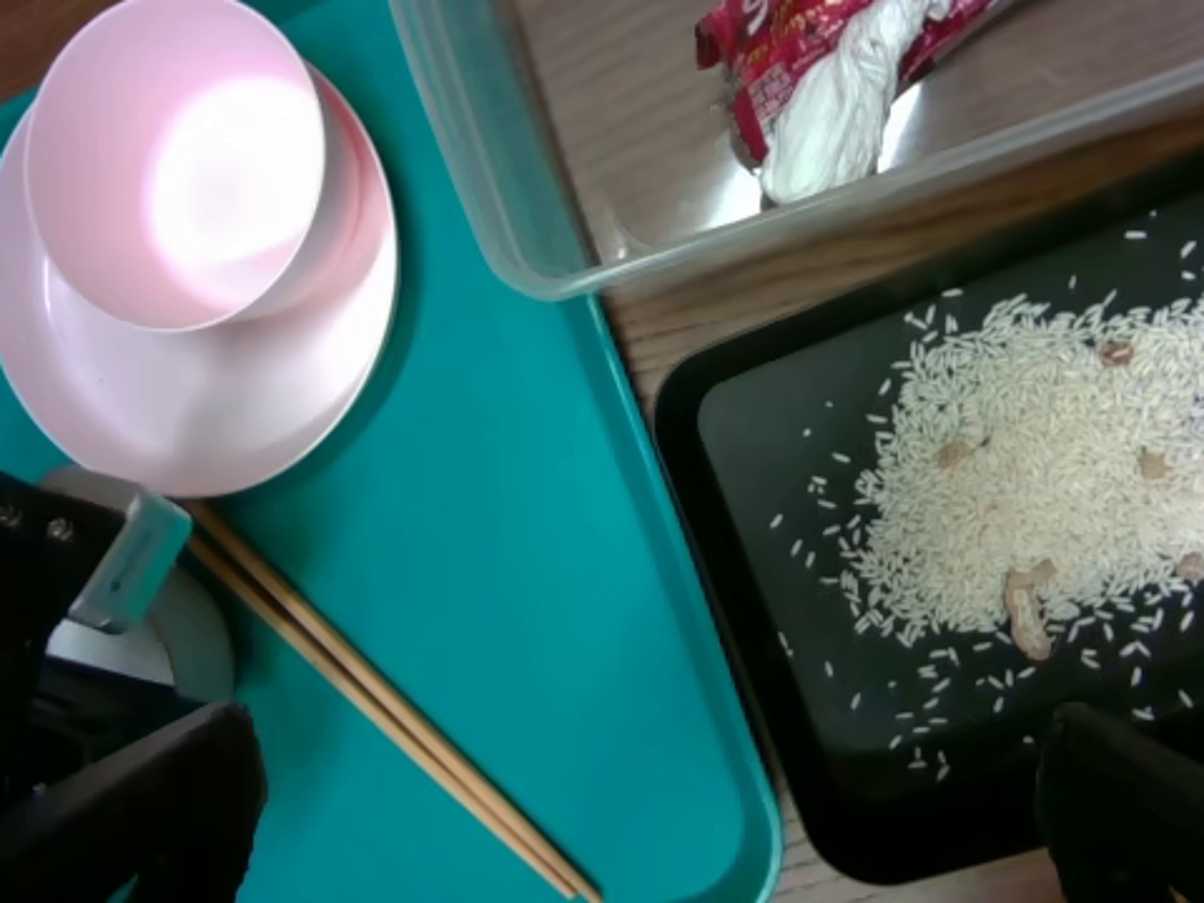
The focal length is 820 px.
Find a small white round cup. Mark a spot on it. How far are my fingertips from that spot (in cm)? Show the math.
Where the fingertips would meet: at (645, 747), depth: about 9.5 cm
Small white round cup: at (189, 166), depth: about 33.3 cm
Ahead = object depth - fingertip depth = 33.3 - 9.5 = 23.8 cm
Right of the fingertips: about -18.9 cm
Down from the fingertips: about -15.1 cm
Total distance = sqrt(ahead^2 + right^2 + down^2) = sqrt(23.8^2 + (-18.9)^2 + (-15.1)^2) = 33.9 cm
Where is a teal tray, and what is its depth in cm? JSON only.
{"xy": [467, 525], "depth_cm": 32.5}
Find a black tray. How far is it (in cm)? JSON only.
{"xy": [901, 826], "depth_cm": 29.1}
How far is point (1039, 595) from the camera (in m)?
0.288
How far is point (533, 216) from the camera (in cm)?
28.7
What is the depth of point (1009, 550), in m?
0.285
